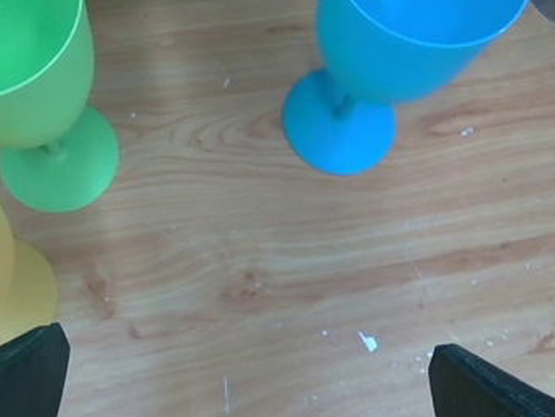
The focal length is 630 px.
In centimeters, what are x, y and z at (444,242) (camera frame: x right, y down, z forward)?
(10.9, 2.3, 41.4)

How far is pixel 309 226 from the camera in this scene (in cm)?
40.4

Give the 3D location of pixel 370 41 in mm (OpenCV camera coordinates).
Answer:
(38, -68, 268)

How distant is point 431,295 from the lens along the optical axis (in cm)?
40.3

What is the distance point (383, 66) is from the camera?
280 millimetres

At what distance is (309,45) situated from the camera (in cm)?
44.0

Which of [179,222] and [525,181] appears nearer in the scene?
[179,222]

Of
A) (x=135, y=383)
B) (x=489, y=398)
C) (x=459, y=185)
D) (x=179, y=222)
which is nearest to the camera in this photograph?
(x=489, y=398)

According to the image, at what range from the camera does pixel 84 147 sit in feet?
1.29

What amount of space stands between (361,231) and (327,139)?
0.06m

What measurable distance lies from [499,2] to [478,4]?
1.7 centimetres

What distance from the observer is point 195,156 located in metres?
0.41

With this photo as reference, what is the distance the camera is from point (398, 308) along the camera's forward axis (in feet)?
1.30

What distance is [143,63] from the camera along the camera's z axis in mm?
419

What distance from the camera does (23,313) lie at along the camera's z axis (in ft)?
1.19

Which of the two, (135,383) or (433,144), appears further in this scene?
(433,144)

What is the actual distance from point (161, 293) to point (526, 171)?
0.846 feet

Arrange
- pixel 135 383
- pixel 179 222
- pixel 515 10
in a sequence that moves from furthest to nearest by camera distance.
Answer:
pixel 179 222 → pixel 135 383 → pixel 515 10

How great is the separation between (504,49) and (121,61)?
26.5 cm

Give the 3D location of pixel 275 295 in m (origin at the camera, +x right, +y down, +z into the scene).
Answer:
(-0.001, 0.054, 0.389)

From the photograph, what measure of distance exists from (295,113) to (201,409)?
0.20m

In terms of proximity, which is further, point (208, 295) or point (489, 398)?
point (208, 295)

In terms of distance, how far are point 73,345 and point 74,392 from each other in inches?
1.08
